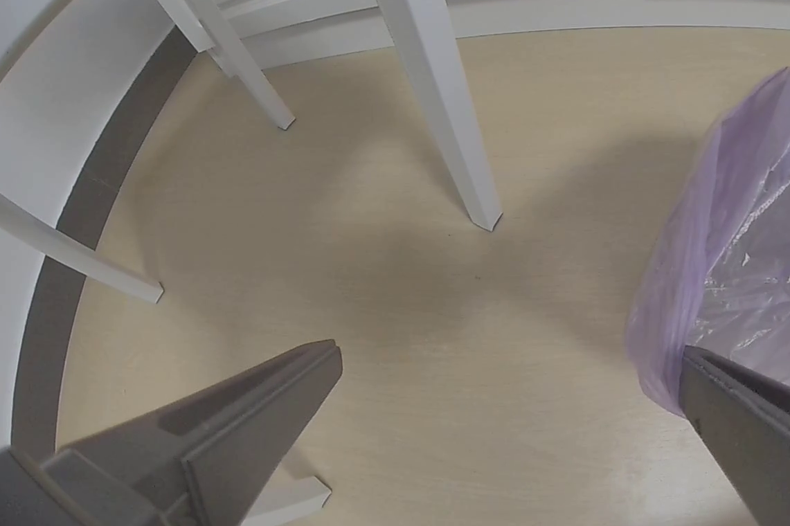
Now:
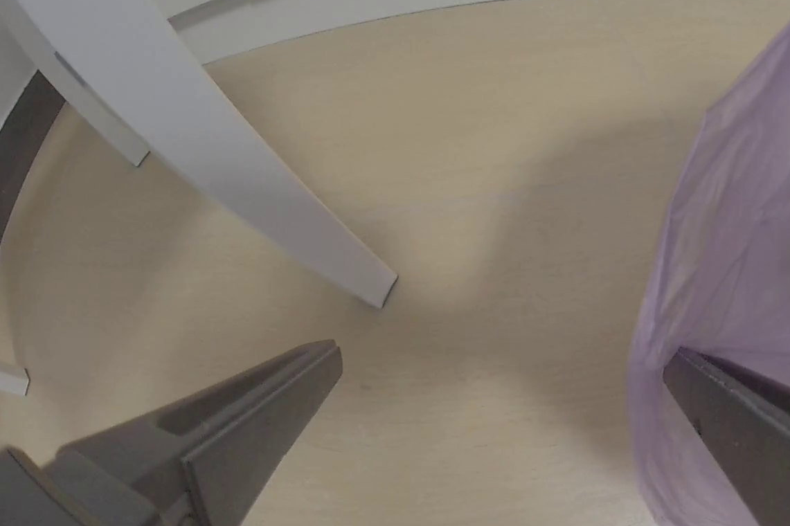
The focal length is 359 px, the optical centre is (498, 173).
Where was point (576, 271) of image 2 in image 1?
[613, 219]
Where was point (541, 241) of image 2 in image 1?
[593, 200]
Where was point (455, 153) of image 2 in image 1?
[540, 141]
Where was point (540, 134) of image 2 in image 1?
[597, 132]
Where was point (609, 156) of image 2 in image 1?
[642, 150]
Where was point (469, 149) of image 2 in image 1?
[549, 138]
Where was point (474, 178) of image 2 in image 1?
[552, 158]
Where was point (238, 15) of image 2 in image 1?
[371, 23]
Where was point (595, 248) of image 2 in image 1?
[627, 207]
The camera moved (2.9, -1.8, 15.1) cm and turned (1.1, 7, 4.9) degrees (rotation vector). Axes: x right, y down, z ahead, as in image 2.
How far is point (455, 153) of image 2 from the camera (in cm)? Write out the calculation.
Match in image 1: (540, 141)
Lens distortion: small
With the camera's turn undone = (540, 141) rotated by (-1.1, -7, -4.9) degrees = (493, 147)
Shift in x = 493 - 455 = 38 px
Pixels from centre = 493 - 498 = -5 px
Depth = (focal length · move right - pixels from centre · move ahead) / shift = (359 · 2.9 - (-5) · 15.1) / 38 = (1041.1 - (-75.5)) / 38 = 1116.6 / 38 = 29.4 cm
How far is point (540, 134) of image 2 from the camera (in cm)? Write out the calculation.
Match in image 1: (597, 132)
Lens distortion: small
With the camera's turn undone = (597, 132) rotated by (-1.1, -7, -4.9) degrees = (548, 134)
Shift in x = 548 - 540 = 8 px, too small to triangulate
Depth ≈ 29.6 cm
